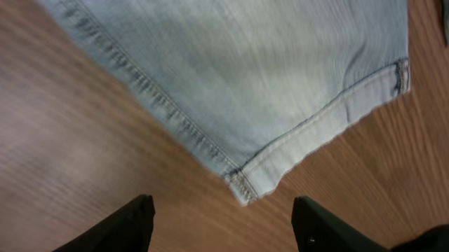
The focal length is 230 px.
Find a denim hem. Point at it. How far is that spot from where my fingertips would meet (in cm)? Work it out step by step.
Where the fingertips would meet: at (222, 208), depth ≈ 9.5 cm
Denim hem: at (253, 182), depth ≈ 21.6 cm
Ahead = object depth − fingertip depth = 21.6 − 9.5 = 12.1 cm
Right of the fingertips ≈ 3.0 cm
Down from the fingertips ≈ 2.0 cm
Straight-line distance = √(ahead² + right² + down²) = √(12.1² + 3.0² + 2.0²) = 12.6 cm
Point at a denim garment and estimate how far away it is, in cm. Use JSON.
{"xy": [256, 73], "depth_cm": 18.4}
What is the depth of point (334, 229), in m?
0.064
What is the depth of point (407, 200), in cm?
29.1
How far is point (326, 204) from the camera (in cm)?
25.2
